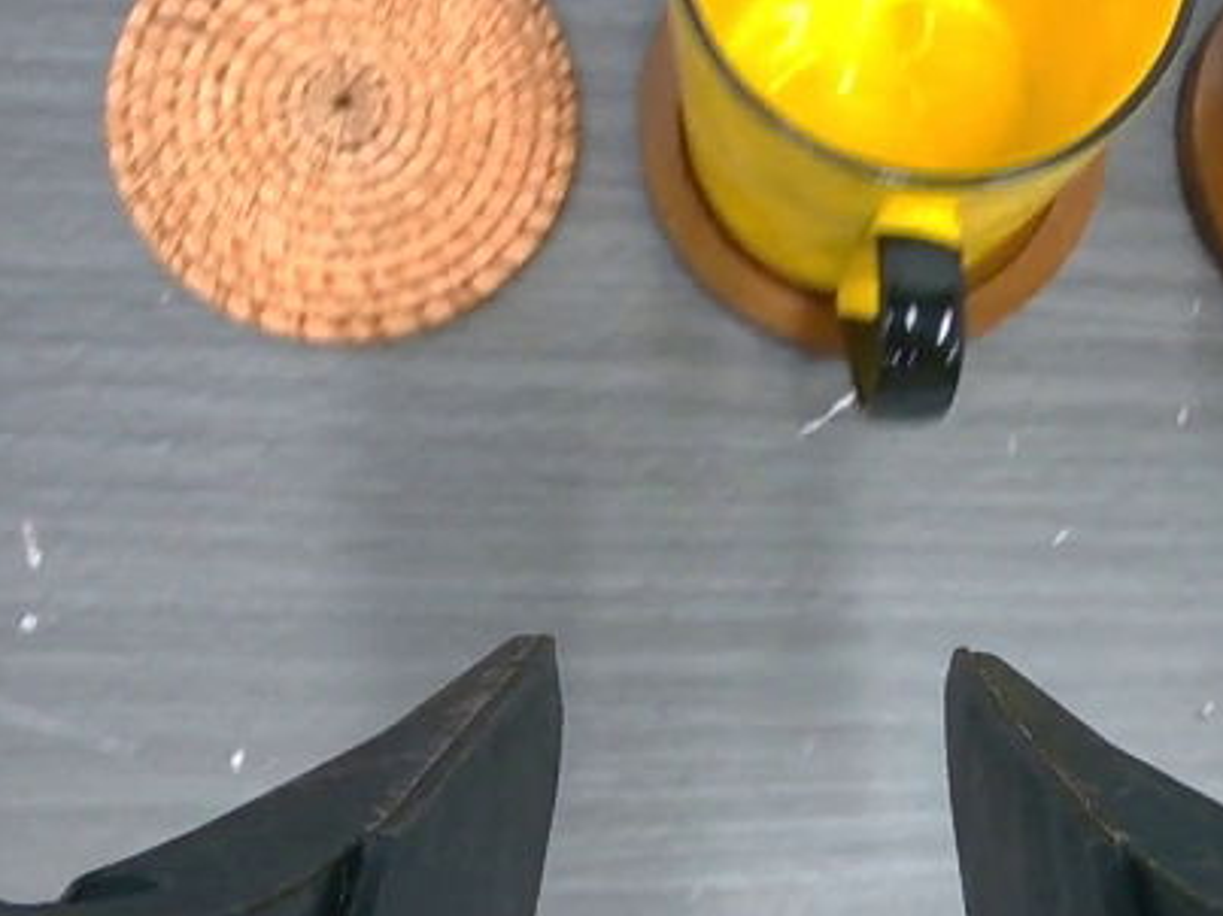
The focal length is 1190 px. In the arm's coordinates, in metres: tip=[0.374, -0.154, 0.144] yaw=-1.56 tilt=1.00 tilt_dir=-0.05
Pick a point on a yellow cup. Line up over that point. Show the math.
Yellow cup: pixel (924, 22)
Where the gripper would land: (699, 670)
Offset right in the image ≈ 0.048 m
Offset up in the image ≈ 0.145 m
Image right, in the arm's axes = (cos(yaw), sin(yaw)) = (cos(-1.56), sin(-1.56)) = (0.011, -1.000)
Image up, in the arm's axes = (-sin(yaw), cos(yaw)) = (1.000, 0.011)
Move = offset right × image right + offset up × image up = 0.048 × (0.011, -1.000) + 0.145 × (1.000, 0.011) = (0.146, -0.046) m
Target = tip + move = (0.374, -0.154) + (0.146, -0.046) = (0.520, -0.200) m
Distance to move = √(0.146² + (-0.046)²) = 0.153 m
Lined up before moving (within 0.02 m)? 0.153 ≥ 0.02, so no
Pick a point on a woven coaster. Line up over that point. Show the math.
Woven coaster: pixel (344, 113)
Where the gripper would land: (699, 670)
Offset right in the image ≈ -0.084 m
Offset up in the image ≈ 0.126 m
Image right, in the arm's axes = (cos(yaw), sin(yaw)) = (cos(-1.56), sin(-1.56)) = (0.011, -1.000)
Image up, in the arm's axes = (-sin(yaw), cos(yaw)) = (1.000, 0.011)
Move = offset right × image right + offset up × image up = -0.084 × (0.011, -1.000) + 0.126 × (1.000, 0.011) = (0.125, 0.085) m
Target = tip + move = (0.374, -0.154) + (0.125, 0.085) = (0.499, -0.069) m
Distance to move = √(0.125² + 0.085²) = 0.151 m
Lined up before moving (within 0.02 m)? 0.151 ≥ 0.02, so no
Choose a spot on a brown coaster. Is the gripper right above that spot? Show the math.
Brown coaster: pixel (699, 213)
Where the gripper would land: (699, 670)
Offset right in the image ≈ -0.002 m
Offset up in the image ≈ 0.103 m
Image right, in the arm's axes = (cos(yaw), sin(yaw)) = (cos(-1.56), sin(-1.56)) = (0.011, -1.000)
Image up, in the arm's axes = (-sin(yaw), cos(yaw)) = (1.000, 0.011)
Move = offset right × image right + offset up × image up = -0.002 × (0.011, -1.000) + 0.103 × (1.000, 0.011) = (0.103, 0.003) m
Target = tip + move = (0.374, -0.154) + (0.103, 0.003) = (0.477, -0.151) m
Distance to move = √(0.103² + 0.003²) = 0.103 m
Lined up (within 0.02 m)? 0.103 ≥ 0.02, so no
